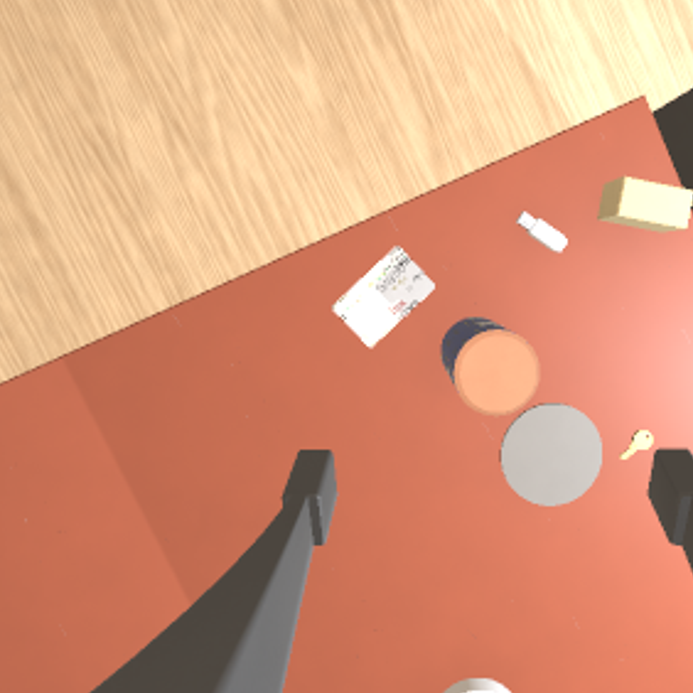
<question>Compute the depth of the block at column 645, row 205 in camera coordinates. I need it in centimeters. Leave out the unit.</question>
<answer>45.6</answer>
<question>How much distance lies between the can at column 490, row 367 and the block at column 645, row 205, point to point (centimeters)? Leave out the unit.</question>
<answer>21.1</answer>
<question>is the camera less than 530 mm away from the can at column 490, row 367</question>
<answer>Yes.</answer>
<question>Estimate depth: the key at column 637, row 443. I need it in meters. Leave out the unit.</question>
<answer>0.533</answer>
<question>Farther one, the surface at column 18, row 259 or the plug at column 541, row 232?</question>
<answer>surface at column 18, row 259</answer>
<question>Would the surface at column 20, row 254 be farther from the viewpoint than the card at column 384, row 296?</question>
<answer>Yes.</answer>
